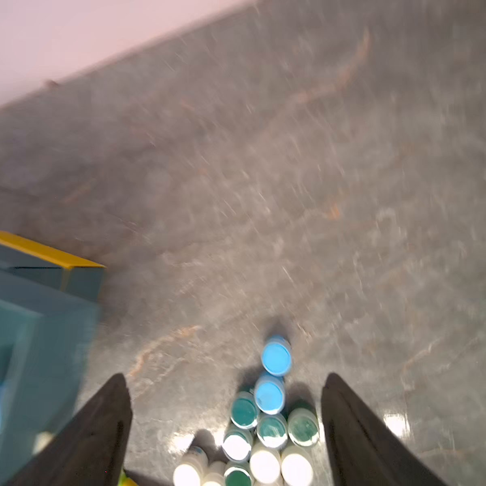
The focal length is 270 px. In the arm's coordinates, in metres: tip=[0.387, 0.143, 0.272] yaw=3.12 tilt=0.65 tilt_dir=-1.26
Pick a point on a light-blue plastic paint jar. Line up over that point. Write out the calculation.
Light-blue plastic paint jar: pixel (270, 385)
Spot straight below the gripper: (272, 311)
Offset right in the picture ≈ -0.002 m
Offset up in the picture ≈ -0.074 m
Picture right, in the arm's axes = (cos(yaw), sin(yaw)) = (cos(3.12), sin(3.12)) = (-1.000, 0.022)
Picture up, in the arm's axes = (-sin(yaw), cos(yaw)) = (-0.022, -1.000)
Move = offset right × picture right + offset up × picture up = -0.002 × (-1.000, 0.022) + (-0.074) × (-0.022, -1.000) = (0.004, 0.074) m
Goal = tip + move = (0.387, 0.143) + (0.004, 0.074) = (0.391, 0.217) m
Length of the move = √(0.004² + 0.074²) = 0.074 m
Lined up to begin with (within 0.02 m)? 0.074 ≥ 0.02, so no
